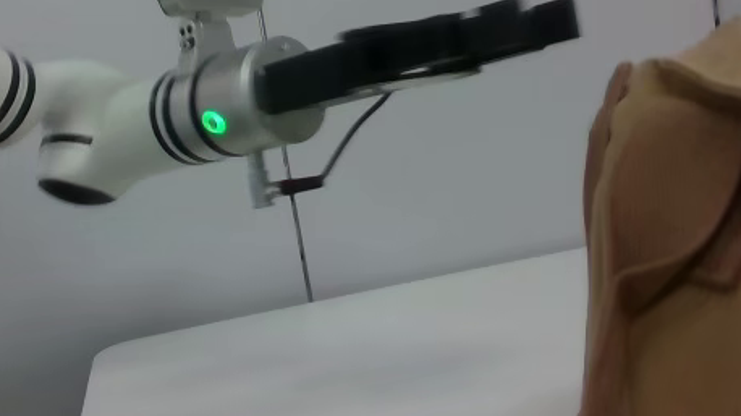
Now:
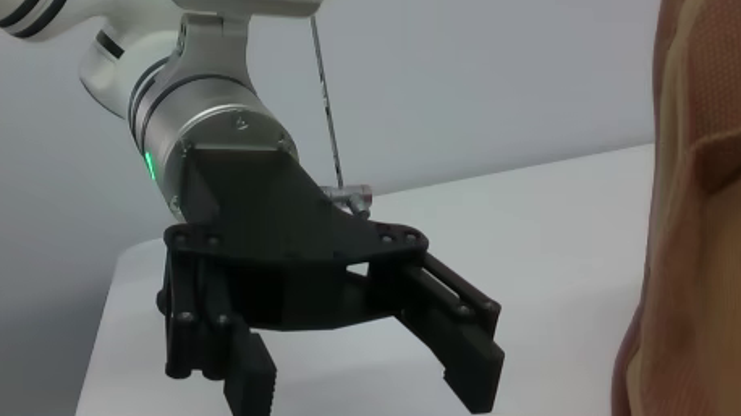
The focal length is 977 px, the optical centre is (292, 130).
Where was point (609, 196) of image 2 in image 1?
[560, 298]
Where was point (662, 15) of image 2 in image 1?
[589, 157]
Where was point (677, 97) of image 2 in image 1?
[602, 232]
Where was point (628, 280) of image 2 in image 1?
[577, 382]
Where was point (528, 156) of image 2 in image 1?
[485, 256]
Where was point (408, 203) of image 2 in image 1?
[372, 303]
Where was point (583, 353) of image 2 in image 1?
out of view
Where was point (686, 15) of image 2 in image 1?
[608, 161]
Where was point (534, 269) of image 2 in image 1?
[491, 371]
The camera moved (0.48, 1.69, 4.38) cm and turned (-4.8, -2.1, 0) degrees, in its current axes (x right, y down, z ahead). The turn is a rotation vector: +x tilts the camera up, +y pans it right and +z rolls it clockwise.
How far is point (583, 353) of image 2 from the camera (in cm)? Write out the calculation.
In image 1: out of view, so can't triangulate
Depth by eye ≈ 48.4 cm
